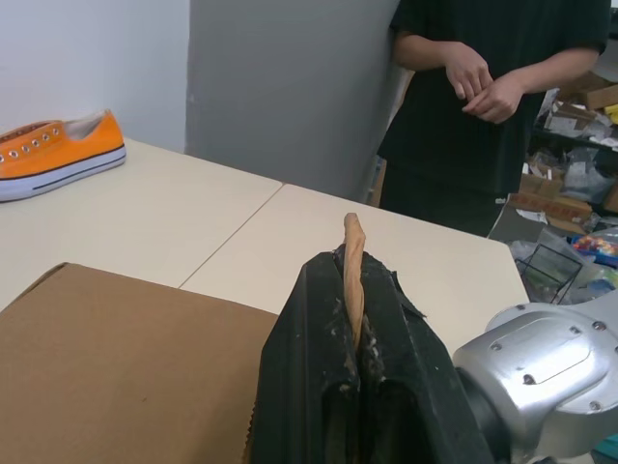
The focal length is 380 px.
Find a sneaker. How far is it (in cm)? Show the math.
Pixel: (48, 155)
Opposite edges: (46, 121), (66, 183)
Size in pixels = √((66 - 46)² + (183 - 121)²) = 65 px
True size ≈ 8.6 cm
Distance from the camera = focal length · true size / size in pixels = 380 · 8.6 / 65 = 50.3 cm
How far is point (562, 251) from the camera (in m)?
1.318
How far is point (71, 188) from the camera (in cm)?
52.1
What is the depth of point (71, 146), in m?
0.538
